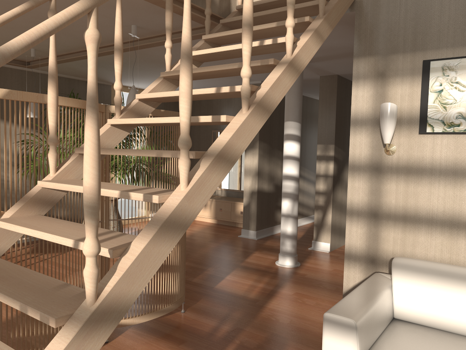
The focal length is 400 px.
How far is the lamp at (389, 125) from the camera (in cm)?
278.2
